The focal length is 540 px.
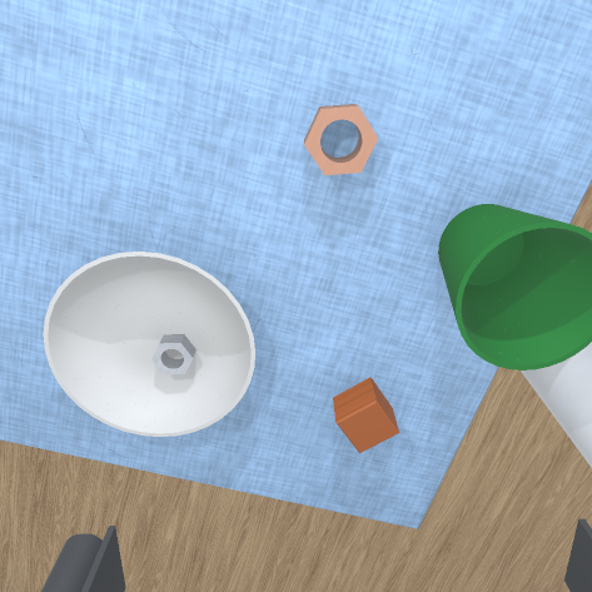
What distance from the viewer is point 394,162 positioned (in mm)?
349

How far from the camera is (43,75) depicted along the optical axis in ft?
1.081

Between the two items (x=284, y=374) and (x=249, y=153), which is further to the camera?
(x=284, y=374)

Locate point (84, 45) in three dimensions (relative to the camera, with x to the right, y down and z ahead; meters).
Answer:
(-0.125, -0.148, 0.323)

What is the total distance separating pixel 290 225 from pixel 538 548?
1739 millimetres

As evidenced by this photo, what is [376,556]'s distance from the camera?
1693 mm

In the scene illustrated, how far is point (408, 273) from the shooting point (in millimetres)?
379

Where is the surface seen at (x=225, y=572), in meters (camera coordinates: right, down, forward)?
(-0.223, 0.884, 1.721)

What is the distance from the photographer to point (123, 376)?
403 mm

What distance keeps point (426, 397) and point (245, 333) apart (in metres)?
0.154

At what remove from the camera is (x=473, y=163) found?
0.349 m

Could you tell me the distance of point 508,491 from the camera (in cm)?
159.0

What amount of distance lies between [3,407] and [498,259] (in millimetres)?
387

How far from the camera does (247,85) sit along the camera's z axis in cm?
33.1

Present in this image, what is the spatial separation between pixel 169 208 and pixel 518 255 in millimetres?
238
